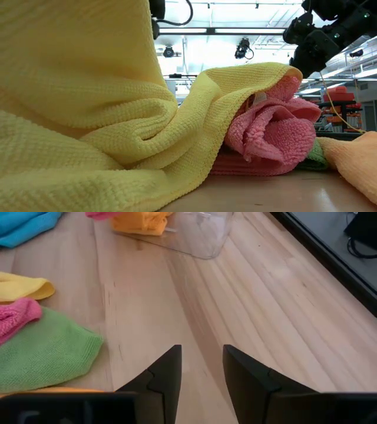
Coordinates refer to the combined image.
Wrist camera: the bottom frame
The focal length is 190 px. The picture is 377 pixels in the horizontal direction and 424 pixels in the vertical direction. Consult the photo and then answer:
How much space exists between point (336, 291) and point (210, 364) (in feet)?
0.82

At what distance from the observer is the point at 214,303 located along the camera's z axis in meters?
0.29

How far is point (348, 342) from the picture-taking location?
25.9 cm

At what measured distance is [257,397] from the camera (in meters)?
0.07

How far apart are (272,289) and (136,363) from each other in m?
0.23

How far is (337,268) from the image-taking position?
32.6 cm

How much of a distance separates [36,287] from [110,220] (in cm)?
21.2

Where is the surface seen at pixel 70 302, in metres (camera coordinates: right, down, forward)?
(-0.175, -0.024, 0.280)

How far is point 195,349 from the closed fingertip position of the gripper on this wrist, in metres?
0.14

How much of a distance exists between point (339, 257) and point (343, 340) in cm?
16.6

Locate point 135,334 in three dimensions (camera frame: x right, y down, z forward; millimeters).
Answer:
(-71, 21, 255)

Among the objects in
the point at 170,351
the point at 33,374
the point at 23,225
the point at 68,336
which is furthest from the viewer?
the point at 23,225

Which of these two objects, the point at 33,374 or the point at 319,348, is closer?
the point at 33,374

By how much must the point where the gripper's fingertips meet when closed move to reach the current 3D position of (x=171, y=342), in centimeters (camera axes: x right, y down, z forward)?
(-3.3, 1.2, 14.2)

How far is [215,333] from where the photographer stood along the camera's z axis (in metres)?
0.26

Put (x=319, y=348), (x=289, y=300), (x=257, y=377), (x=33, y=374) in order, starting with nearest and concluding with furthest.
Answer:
(x=257, y=377), (x=33, y=374), (x=319, y=348), (x=289, y=300)

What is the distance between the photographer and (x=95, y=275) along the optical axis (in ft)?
1.02

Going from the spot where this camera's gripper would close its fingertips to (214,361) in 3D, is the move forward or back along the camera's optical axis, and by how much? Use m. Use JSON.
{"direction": "forward", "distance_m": 0.129}

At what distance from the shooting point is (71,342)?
22.1 centimetres

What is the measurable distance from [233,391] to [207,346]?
159 mm

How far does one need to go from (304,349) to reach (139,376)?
251 millimetres

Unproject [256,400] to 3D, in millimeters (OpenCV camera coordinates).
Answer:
(24, 29, 68)

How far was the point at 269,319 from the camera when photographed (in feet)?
0.90

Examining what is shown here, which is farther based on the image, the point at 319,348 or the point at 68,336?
the point at 319,348

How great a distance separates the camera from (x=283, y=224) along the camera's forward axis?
1.346 ft

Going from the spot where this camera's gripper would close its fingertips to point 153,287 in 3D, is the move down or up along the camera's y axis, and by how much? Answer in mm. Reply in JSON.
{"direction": "up", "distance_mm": 67}

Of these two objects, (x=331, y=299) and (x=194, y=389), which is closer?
(x=194, y=389)
